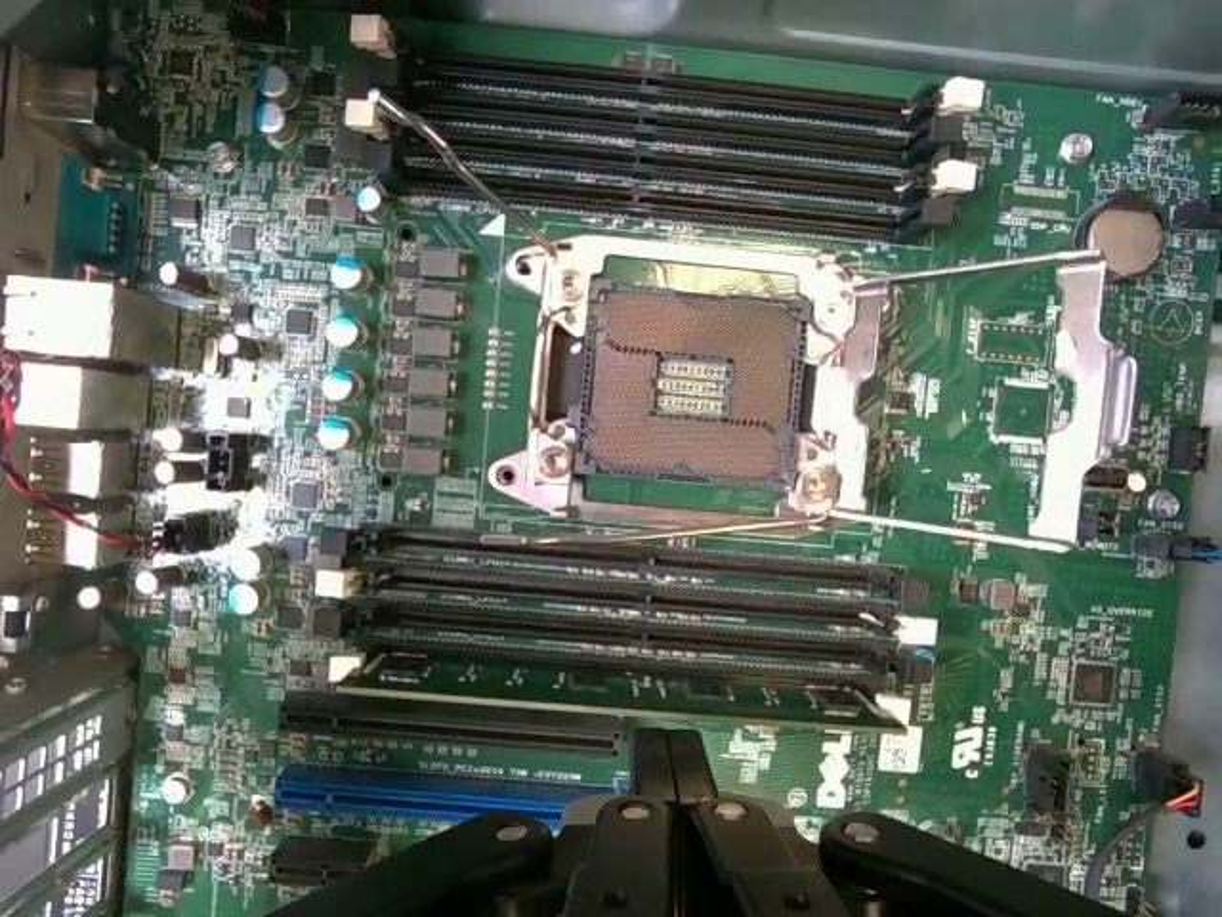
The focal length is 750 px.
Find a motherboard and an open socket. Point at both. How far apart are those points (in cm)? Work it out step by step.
Motherboard: pixel (1039, 409), depth ~ 20.8 cm
Open socket: pixel (694, 379), depth ~ 20.6 cm
Offset in the image plane ~ 9.7 cm
Depth offset = 20.8 - 20.6 = 0.2 cm
Straight-line distance = sqrt(offset in the image plane**2 + depth offset**2) = sqrt(9.7**2 + 0.2**2) = 9.7 cm
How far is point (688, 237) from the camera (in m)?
0.205
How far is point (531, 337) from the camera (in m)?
0.204
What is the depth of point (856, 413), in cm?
19.4
